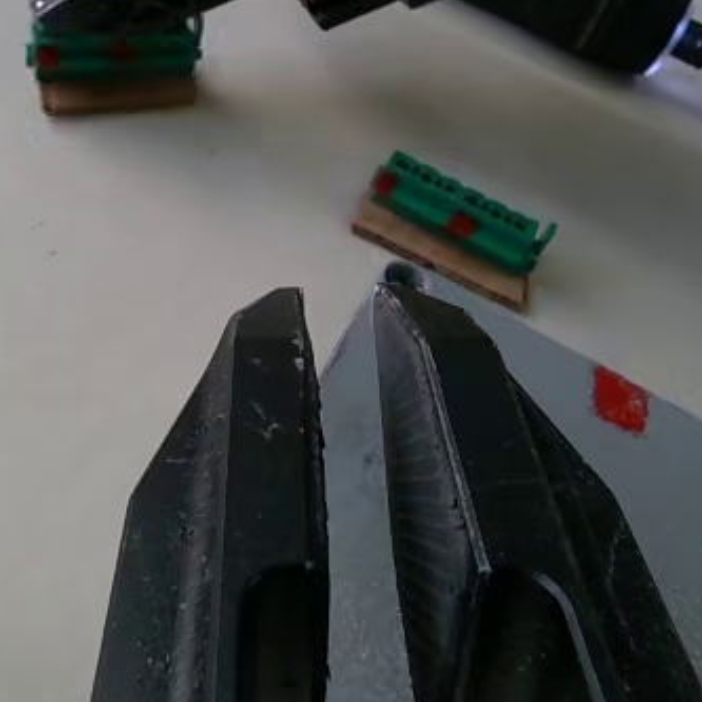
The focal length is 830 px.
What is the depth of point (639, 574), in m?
0.06
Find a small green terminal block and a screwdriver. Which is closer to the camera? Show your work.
Small green terminal block: pixel (410, 186), depth ≈ 22.1 cm
Screwdriver: pixel (601, 1), depth ≈ 28.5 cm
Comparison: 22.1 < 28.5
Closer: small green terminal block
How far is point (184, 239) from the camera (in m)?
0.21
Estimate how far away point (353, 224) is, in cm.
22.5
